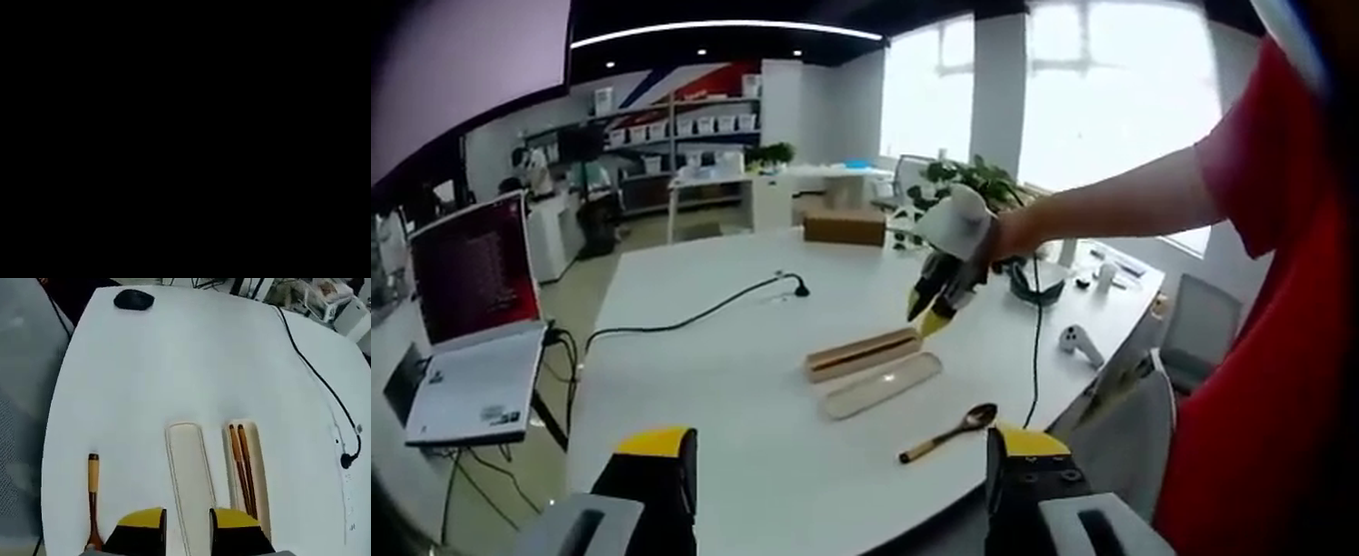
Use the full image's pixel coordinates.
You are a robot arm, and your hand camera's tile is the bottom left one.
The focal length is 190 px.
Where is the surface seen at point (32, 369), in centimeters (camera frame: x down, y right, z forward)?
(-9.2, -28.1, 26.1)

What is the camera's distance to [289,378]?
1.282 ft

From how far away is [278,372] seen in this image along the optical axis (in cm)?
38.9

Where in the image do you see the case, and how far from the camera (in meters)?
[260, 485], 0.255 meters

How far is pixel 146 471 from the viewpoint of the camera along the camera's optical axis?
257 millimetres

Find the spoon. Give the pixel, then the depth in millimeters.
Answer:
(92, 497), 221 millimeters

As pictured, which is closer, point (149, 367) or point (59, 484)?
point (59, 484)

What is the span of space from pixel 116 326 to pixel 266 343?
1.170ft

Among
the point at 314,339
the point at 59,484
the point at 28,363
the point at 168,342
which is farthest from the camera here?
the point at 314,339

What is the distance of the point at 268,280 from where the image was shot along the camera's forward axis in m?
1.538

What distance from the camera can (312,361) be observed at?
44.7cm

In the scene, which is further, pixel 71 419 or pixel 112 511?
pixel 71 419

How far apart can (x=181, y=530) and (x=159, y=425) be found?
0.521 feet

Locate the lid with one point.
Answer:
[192, 484]

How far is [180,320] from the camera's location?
40.4cm

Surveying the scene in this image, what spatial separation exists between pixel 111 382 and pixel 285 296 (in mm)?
2352

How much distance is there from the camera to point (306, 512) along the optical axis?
10.48 inches

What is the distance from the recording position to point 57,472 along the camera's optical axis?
0.754 feet

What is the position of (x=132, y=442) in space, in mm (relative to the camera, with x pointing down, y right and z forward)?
(37, -77, 271)

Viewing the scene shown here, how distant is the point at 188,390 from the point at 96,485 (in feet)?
0.689
